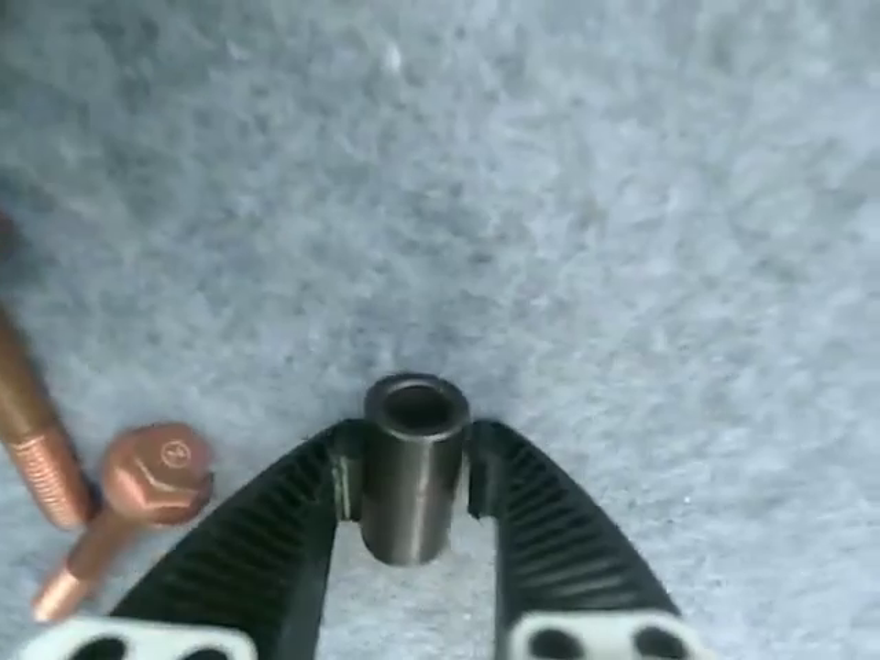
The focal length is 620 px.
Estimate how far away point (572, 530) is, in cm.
9.0
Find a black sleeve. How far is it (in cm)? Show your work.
Location: (410, 469)
Edges: (361, 466), (459, 474)
Span in pixels = √((459 − 361)² + (474 − 466)²) = 98 px
Physical span ≈ 1.8 cm
Depth = focal length × physical span ÷ span in pixels = 620 × 1.8 ÷ 98 = 11.4 cm
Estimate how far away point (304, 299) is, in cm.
10.2
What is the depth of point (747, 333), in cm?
10.3
